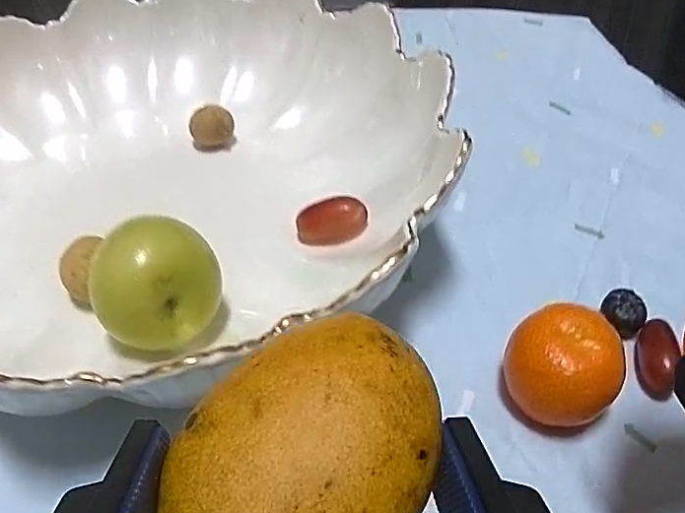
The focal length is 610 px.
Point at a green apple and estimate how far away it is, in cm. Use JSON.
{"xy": [157, 281], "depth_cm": 19.7}
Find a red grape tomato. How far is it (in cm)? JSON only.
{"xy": [332, 220], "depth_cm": 25.1}
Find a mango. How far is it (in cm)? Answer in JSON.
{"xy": [298, 495], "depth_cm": 9.7}
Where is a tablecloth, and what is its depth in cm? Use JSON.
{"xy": [593, 160], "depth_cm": 30.8}
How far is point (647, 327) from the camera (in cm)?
21.9
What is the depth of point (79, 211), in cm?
28.5
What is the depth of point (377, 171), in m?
0.271
